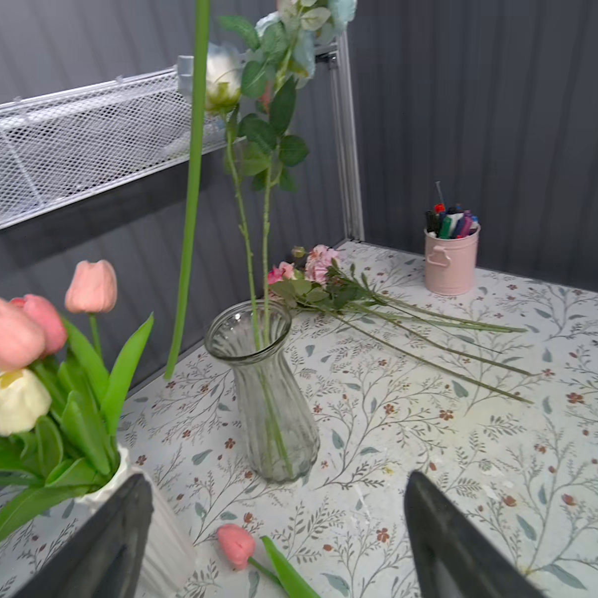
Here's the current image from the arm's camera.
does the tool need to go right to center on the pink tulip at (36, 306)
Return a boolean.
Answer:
False
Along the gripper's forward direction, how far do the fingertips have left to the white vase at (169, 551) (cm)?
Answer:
13.5 cm
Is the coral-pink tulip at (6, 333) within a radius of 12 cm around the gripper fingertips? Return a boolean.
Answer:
False
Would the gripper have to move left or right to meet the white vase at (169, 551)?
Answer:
Left
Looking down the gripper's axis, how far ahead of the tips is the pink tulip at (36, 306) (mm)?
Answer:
143 mm
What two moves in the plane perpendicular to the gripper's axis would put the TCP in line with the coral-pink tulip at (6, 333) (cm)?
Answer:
Left 17.2 cm, down 2.7 cm
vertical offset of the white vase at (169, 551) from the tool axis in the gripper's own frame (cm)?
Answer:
Down 28.4 cm
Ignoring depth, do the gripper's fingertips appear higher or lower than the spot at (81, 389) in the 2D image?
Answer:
Lower
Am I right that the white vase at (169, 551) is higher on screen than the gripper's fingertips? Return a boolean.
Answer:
False
